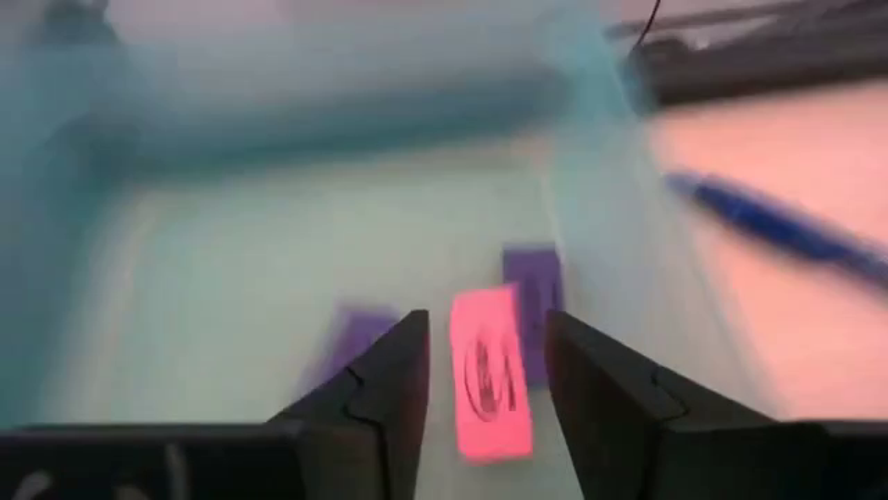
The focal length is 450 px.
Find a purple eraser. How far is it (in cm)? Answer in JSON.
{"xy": [532, 264], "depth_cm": 15.5}
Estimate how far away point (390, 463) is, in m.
0.064
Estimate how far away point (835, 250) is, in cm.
15.6
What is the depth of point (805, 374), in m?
0.142
